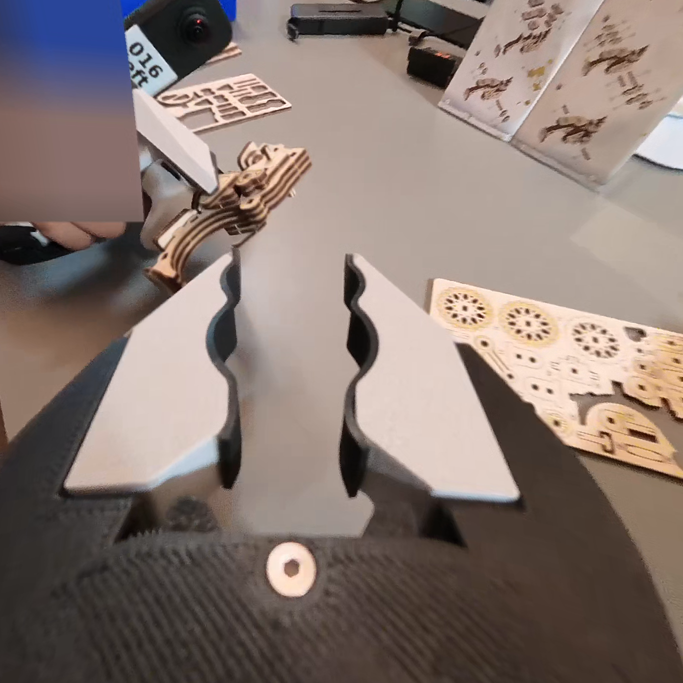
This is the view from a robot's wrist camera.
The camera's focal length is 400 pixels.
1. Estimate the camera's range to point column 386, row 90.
approximately 42.0cm
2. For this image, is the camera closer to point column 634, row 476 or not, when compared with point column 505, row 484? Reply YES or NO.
NO
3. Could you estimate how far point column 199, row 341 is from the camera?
approximately 8.9cm
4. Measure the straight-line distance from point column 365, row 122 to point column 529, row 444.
approximately 38.3cm
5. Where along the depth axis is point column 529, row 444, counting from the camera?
approximately 7.7cm
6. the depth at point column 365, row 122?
approximately 37.9cm
